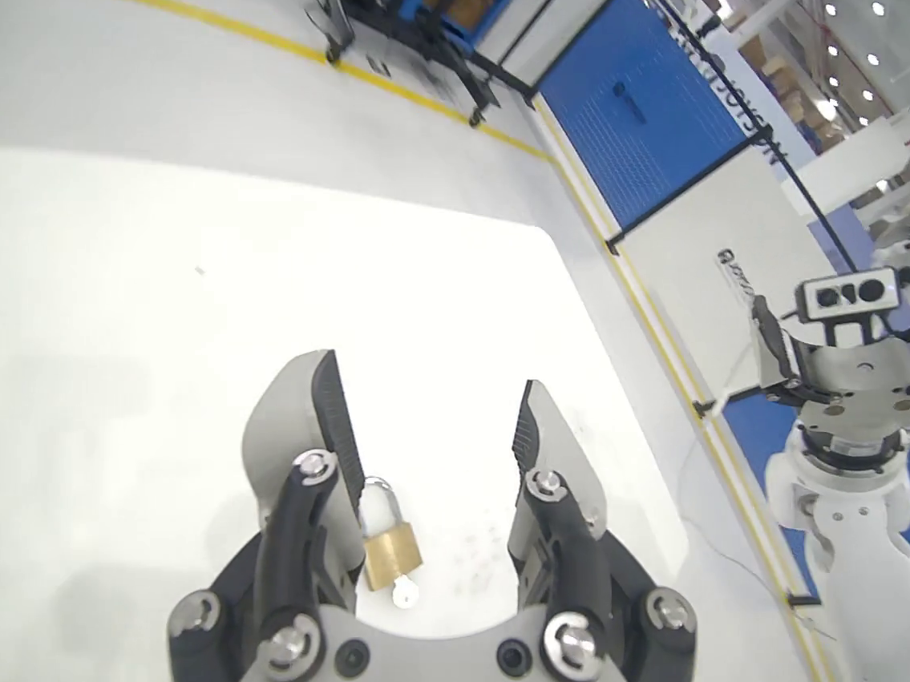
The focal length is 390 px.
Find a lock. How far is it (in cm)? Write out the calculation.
Location: (391, 556)
Opposite edges: (384, 480), (398, 606)
Size in pixels = sqrt((398 - 384)**2 + (606 - 480)**2) = 127 px
Real size ~ 9.1 cm
Distance = focal length * real size / size in pixels = 390 * 9.1 / 127 = 27.9 cm
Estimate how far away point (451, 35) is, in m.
2.245
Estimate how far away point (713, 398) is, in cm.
273.5
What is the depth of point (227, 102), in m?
1.218
